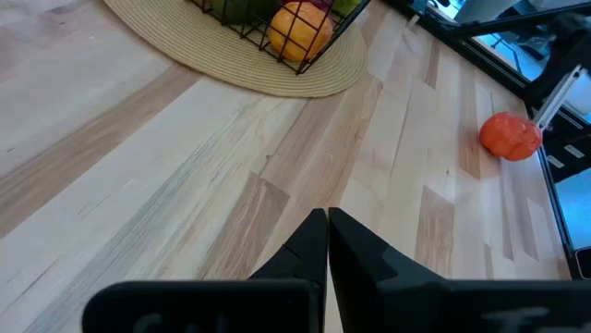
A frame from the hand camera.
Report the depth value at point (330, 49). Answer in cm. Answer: 41.6 centimeters
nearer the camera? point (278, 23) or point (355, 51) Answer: point (278, 23)
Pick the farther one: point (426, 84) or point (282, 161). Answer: point (426, 84)
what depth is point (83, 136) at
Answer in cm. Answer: 21.3 centimeters
